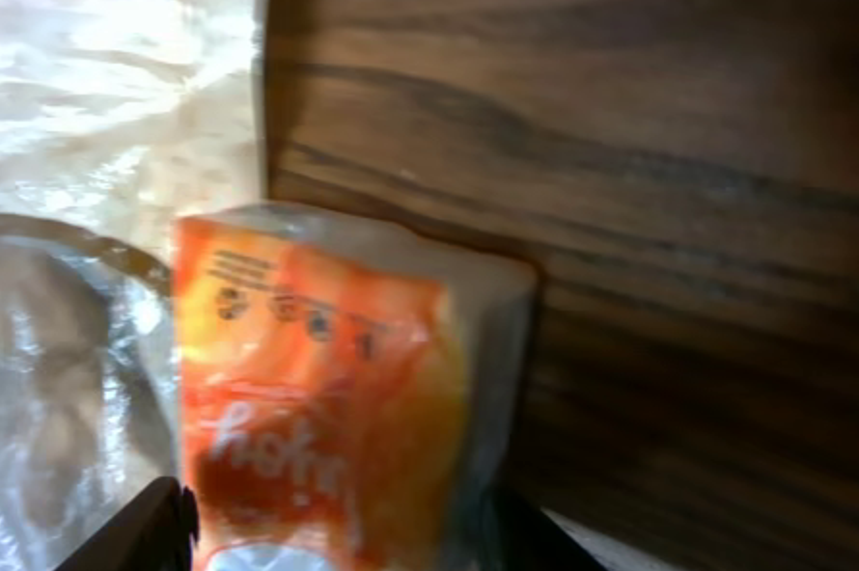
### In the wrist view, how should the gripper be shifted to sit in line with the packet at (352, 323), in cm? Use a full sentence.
Before approaching the packet at (352, 323), the arm must first move 0 centimeters right and 3 centimeters up.

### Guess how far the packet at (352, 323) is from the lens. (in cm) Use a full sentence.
The depth of the packet at (352, 323) is 8 centimeters.

